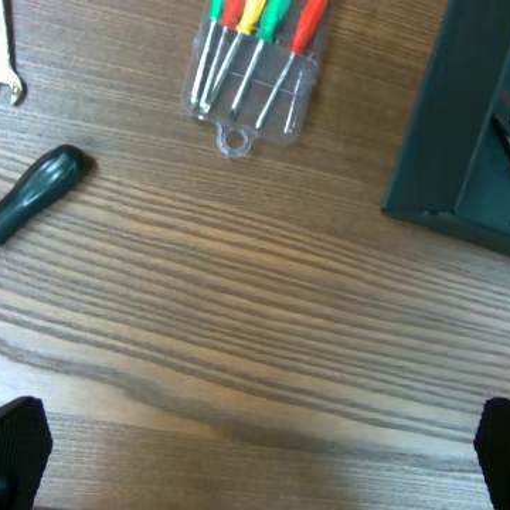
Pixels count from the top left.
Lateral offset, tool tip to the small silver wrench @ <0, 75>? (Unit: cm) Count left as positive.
14.8
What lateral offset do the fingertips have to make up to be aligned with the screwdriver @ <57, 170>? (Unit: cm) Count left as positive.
11.4
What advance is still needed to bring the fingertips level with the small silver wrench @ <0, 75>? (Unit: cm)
20.0
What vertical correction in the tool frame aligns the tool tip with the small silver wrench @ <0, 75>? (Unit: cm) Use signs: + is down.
-5.1
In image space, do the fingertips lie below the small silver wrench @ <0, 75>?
yes
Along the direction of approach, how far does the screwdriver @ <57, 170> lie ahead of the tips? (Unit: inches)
6.8
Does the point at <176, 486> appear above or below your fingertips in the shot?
below
